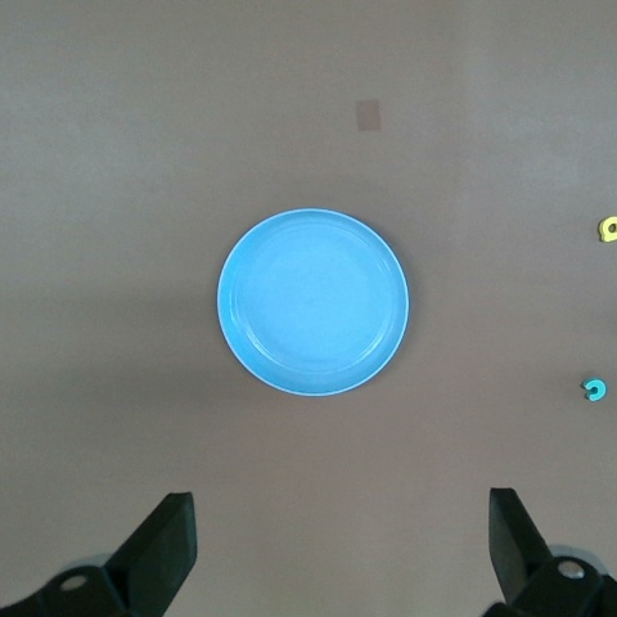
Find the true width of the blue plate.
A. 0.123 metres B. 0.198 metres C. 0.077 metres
B
